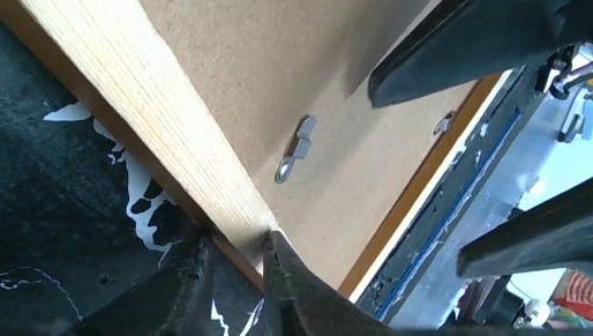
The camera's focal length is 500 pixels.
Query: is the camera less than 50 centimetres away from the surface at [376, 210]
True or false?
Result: true
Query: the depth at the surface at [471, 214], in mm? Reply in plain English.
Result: From the viewpoint of this photo, the surface at [471, 214] is 559 millimetres away.
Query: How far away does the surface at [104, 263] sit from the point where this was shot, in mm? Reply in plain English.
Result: The surface at [104, 263] appears at a camera distance of 124 millimetres.
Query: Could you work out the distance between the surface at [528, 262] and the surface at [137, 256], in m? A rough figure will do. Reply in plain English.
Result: The distance from the surface at [528, 262] to the surface at [137, 256] is 0.10 metres.
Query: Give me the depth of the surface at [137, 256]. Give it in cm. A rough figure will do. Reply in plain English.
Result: Looking through the camera, the surface at [137, 256] is about 13 centimetres away.
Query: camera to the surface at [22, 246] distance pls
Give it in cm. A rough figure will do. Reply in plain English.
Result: From the lens, the surface at [22, 246] is about 10 centimetres away.
